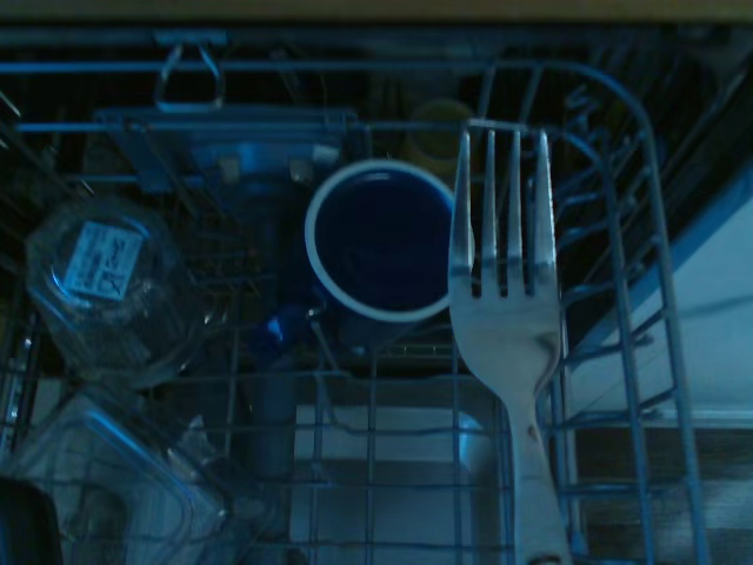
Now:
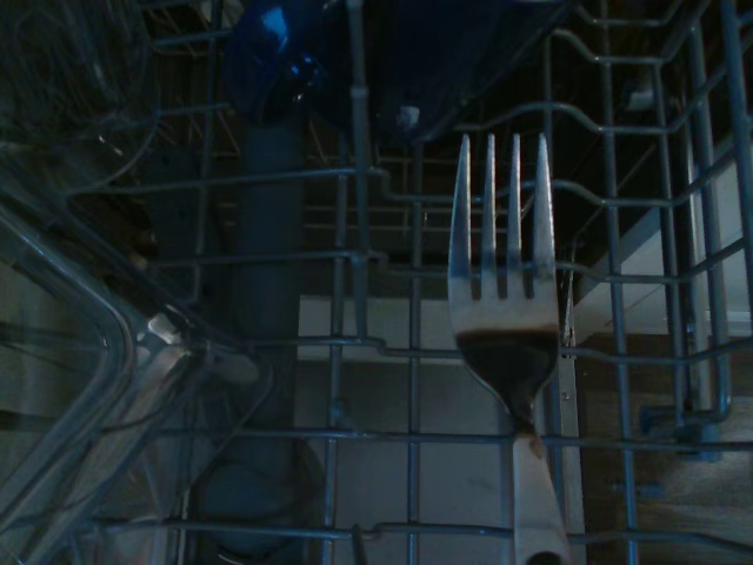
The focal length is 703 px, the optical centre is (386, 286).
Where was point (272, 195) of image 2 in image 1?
[276, 386]
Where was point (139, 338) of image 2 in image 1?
[200, 503]
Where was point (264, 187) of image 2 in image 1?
[271, 381]
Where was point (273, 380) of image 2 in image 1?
[276, 510]
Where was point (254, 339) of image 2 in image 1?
[264, 483]
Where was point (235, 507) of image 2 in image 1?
out of view
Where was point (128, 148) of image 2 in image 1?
[185, 356]
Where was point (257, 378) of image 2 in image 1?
[264, 510]
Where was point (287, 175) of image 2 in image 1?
[286, 374]
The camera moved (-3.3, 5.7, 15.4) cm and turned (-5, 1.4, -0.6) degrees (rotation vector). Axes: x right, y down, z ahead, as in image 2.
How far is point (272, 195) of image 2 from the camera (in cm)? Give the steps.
In image 1: (276, 386)
Lens distortion: small
Without the rotation = (276, 386) rotated by (5, -1.4, 0.6) degrees = (259, 323)
Shift in y = 323 - 195 = 128 px
Pixels from centre = 323 - 286 = 37 px
Depth = (focal length · move down - pixels from centre · move ahead) / shift = (703 · 5.7 - 37 · 15.4) / 128 = (4007.1 - 569.8) / 128 = 3437.3 / 128 = 26.9 cm
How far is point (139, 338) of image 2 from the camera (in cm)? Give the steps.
In image 1: (200, 503)
Lens distortion: small
Without the rotation = (200, 503) rotated by (5, -1.4, 0.6) degrees = (184, 437)
Shift in y = 437 - 338 = 99 px
Pixels from centre = 437 - 286 = 151 px
Depth = (focal length · move down - pixels from centre · move ahead) / shift = (703 · 5.7 - 151 · 15.4) / 99 = (4007.1 - 2325.4) / 99 = 1681.7 / 99 = 17.0 cm
